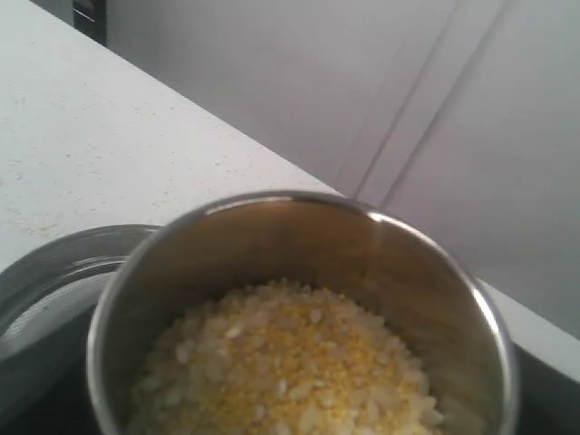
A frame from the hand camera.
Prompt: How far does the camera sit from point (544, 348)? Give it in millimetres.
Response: about 432 mm

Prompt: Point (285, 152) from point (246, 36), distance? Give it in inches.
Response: about 11.3 in

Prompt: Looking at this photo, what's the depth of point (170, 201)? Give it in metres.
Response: about 0.452 m

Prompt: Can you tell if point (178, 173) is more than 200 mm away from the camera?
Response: yep

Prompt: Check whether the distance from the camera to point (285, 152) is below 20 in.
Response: nope

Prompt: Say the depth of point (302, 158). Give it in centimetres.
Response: about 110.3 cm

